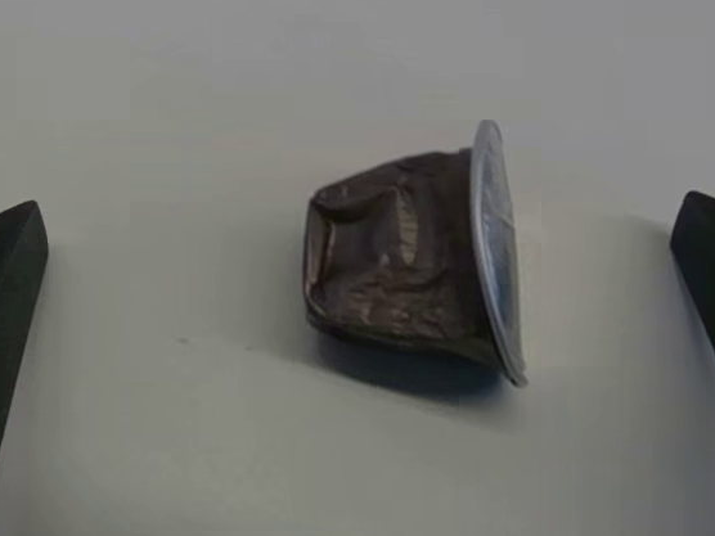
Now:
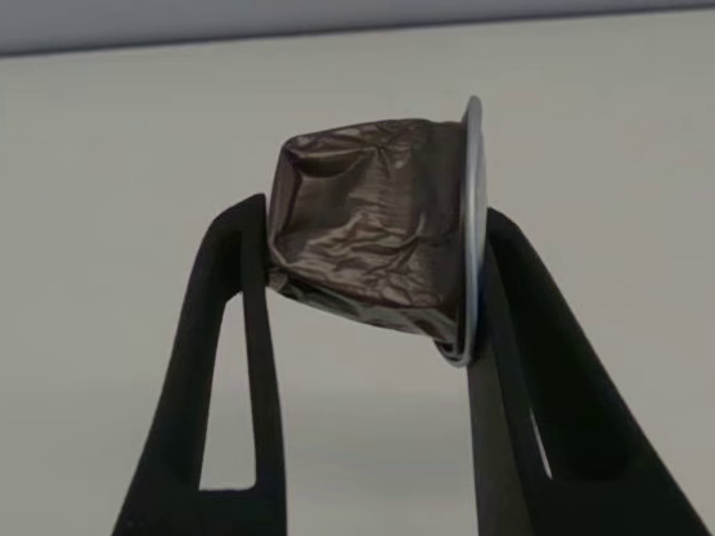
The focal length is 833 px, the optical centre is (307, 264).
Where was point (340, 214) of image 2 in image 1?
moved
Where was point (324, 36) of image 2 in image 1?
out of view
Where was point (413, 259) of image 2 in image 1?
moved
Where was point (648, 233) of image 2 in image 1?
out of view
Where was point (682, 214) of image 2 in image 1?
out of view
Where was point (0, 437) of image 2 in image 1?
out of view
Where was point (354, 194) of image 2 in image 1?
moved
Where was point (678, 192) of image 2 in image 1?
out of view
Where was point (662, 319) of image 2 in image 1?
out of view
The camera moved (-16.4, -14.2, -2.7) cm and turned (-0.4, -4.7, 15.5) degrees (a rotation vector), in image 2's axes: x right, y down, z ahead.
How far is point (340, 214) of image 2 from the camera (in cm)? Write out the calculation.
Match in image 1: it moved, so can't triangulate
Depth ≈ 11.2 cm
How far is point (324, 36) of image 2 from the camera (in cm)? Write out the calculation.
Match in image 1: out of view, so can't triangulate
Depth ≈ 28.8 cm
